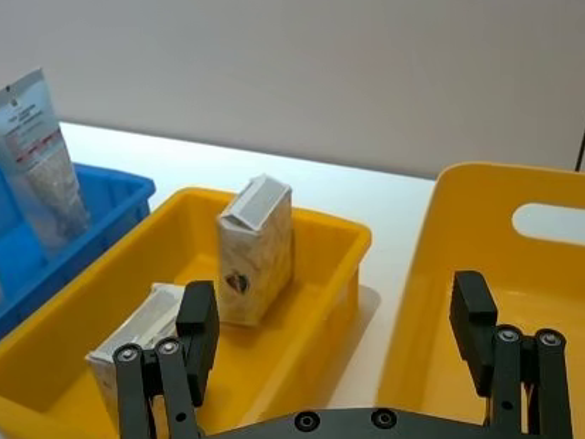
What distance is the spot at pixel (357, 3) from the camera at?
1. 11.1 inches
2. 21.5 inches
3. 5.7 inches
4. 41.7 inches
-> 2
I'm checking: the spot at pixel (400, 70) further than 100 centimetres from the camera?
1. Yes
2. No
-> 2
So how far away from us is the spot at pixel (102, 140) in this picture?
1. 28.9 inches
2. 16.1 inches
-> 1
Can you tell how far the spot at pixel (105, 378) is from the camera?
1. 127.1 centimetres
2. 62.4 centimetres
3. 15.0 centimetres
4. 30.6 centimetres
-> 4
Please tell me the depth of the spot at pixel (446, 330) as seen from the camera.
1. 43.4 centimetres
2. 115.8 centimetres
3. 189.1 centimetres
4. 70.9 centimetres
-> 1
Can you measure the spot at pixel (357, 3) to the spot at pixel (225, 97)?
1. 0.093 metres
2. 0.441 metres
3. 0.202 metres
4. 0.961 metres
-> 3
